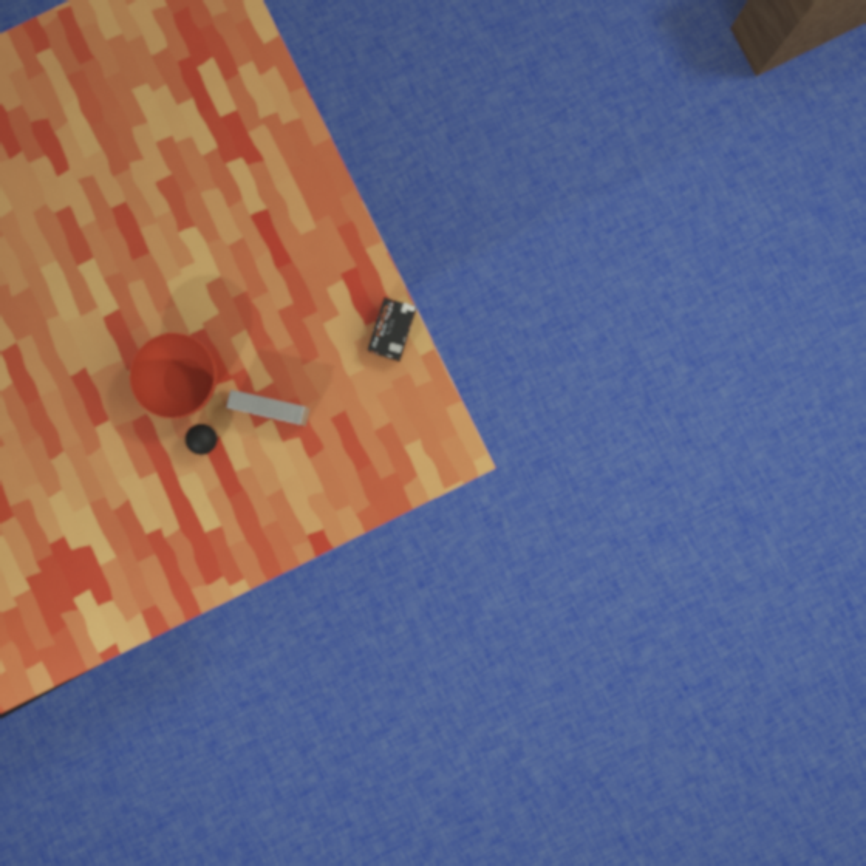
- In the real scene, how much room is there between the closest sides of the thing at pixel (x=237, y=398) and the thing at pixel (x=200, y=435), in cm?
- 3 centimetres
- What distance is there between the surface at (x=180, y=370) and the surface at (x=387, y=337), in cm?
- 25 centimetres
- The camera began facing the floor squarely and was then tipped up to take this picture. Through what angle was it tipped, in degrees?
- 3°
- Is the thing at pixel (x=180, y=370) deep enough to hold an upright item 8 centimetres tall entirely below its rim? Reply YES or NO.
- NO
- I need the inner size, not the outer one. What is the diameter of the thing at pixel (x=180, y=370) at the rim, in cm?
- 9 centimetres
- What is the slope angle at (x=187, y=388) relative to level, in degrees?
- 0°
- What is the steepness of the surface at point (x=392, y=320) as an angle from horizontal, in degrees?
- 0°
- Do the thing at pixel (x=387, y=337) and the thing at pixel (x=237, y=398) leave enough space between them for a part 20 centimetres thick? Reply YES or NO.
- NO
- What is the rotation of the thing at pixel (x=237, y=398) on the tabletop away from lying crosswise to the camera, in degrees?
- 13°
